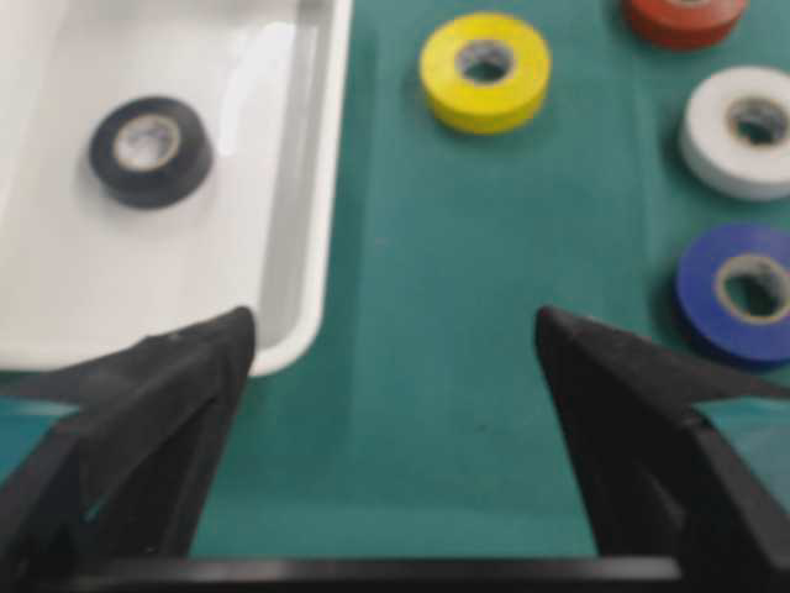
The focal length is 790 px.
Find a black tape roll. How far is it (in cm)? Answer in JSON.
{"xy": [149, 147], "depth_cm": 46.7}
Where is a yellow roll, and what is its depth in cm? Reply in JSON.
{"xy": [495, 101], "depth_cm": 44.8}
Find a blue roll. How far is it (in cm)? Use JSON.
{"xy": [753, 252], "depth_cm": 39.6}
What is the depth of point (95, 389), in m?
0.108
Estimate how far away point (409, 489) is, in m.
0.374
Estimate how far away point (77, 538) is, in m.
0.090
